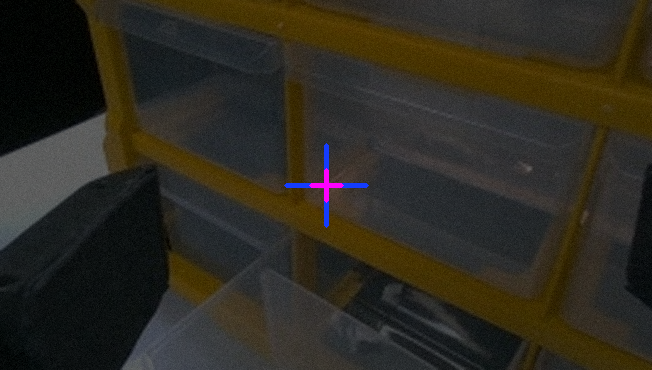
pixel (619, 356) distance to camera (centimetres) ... 18.6
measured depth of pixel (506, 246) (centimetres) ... 20.2
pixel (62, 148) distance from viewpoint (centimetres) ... 53.5
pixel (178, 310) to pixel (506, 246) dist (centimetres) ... 23.9
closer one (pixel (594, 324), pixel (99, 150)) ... pixel (594, 324)
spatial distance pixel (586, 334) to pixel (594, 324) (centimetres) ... 0.5
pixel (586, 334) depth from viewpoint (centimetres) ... 19.4
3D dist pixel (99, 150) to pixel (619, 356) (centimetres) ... 48.3
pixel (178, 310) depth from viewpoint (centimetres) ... 36.3
